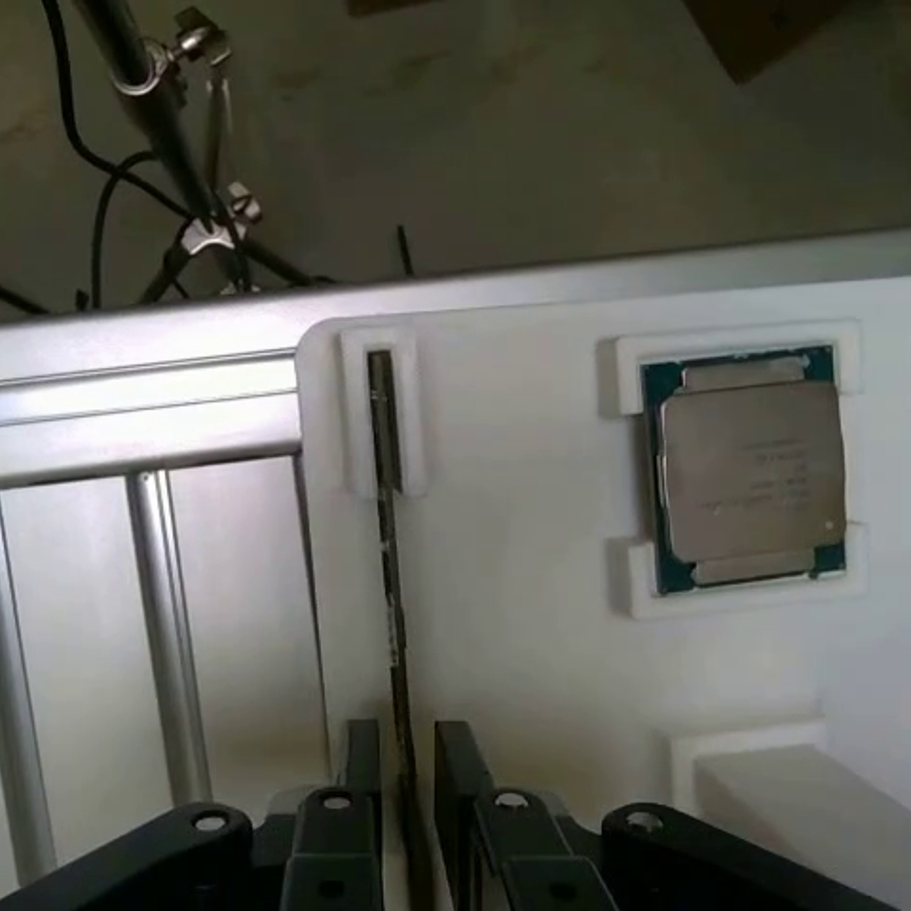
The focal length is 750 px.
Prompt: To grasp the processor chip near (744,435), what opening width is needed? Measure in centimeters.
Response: 4.4 centimeters.

